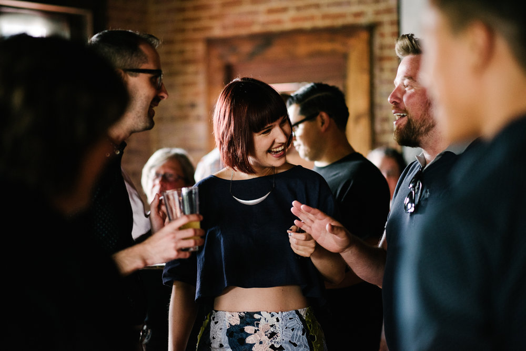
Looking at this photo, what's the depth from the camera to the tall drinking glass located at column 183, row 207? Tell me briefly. Maybe 1.76 m.
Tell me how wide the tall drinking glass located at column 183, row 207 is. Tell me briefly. Best guess: 0.08 m.
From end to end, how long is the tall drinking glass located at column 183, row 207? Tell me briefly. Roughly 0.15 m.
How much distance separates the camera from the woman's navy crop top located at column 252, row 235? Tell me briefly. Estimated at 1.94 m.
